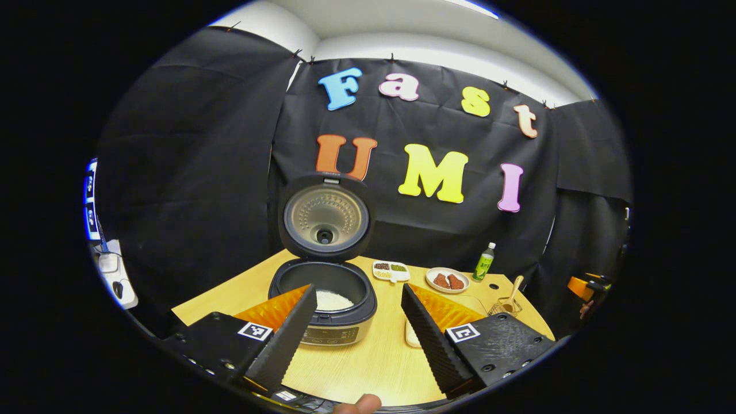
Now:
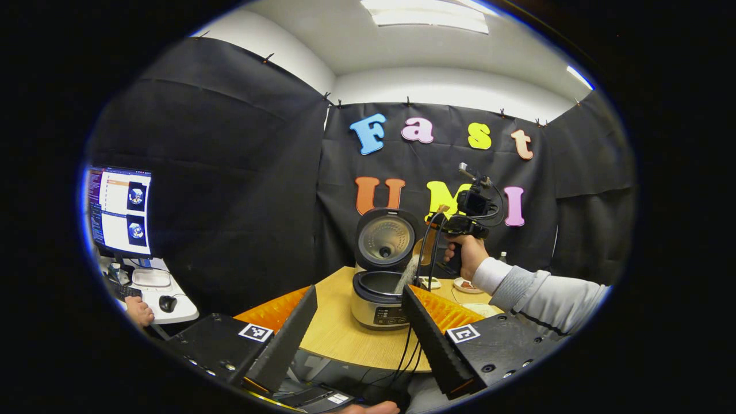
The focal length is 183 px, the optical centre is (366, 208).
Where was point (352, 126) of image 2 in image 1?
[321, 81]
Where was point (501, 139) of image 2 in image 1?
[501, 110]
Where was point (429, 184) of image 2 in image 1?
[407, 147]
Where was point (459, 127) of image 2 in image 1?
[451, 89]
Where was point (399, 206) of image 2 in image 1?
[367, 170]
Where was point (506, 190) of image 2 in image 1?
[503, 166]
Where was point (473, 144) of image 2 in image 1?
[467, 108]
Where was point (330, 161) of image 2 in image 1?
[291, 118]
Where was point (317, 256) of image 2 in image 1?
[271, 227]
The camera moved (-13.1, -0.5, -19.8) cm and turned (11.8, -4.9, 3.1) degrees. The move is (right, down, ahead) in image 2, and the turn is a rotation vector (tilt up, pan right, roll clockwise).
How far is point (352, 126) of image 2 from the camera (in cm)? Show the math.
In image 1: (321, 81)
Lens distortion: too large to triangulate
Depth by eye ≈ 122.6 cm
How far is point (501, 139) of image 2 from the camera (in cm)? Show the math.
In image 1: (501, 110)
Lens distortion: too large to triangulate
Depth by eye ≈ 102.9 cm
